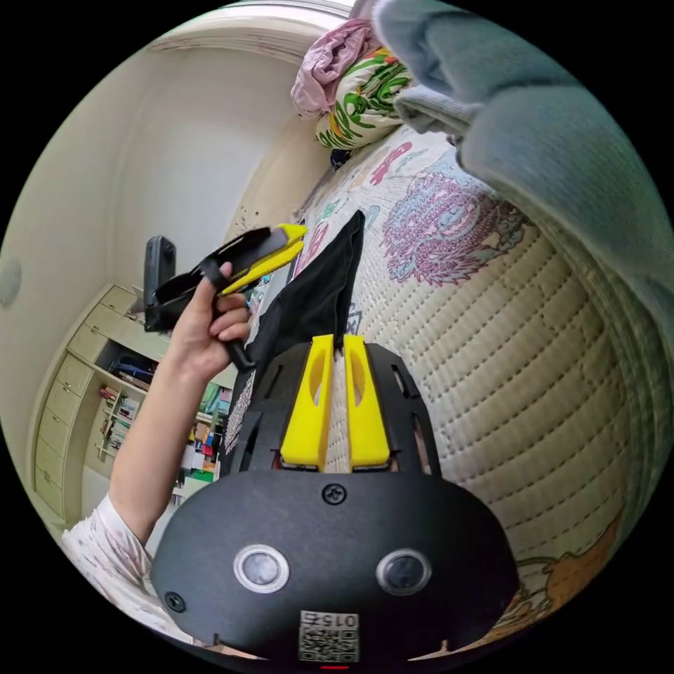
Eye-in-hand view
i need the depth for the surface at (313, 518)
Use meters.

approximately 0.040 m

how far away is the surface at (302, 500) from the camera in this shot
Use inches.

approximately 1.7 in

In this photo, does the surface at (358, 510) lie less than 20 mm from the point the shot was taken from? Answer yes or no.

no

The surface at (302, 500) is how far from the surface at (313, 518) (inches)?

approximately 0.2 in

